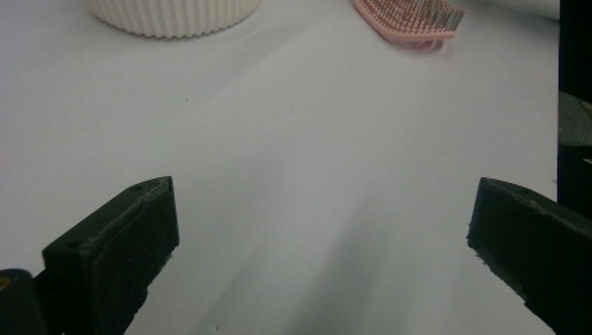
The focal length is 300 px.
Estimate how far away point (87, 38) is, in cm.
21.2
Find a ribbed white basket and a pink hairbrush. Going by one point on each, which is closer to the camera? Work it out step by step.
Ribbed white basket: at (169, 18), depth ≈ 20.7 cm
Pink hairbrush: at (412, 21), depth ≈ 28.7 cm
Compare the depths: 20.7 < 28.7
Answer: ribbed white basket
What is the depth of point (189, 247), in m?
0.137
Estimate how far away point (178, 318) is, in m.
0.119
